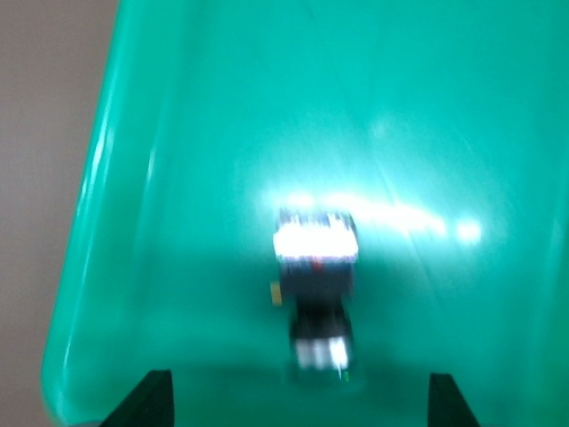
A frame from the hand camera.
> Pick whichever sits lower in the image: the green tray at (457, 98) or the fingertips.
the fingertips
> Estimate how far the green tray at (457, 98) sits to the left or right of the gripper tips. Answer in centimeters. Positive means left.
-7.5
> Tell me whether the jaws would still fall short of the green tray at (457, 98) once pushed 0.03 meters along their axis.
yes
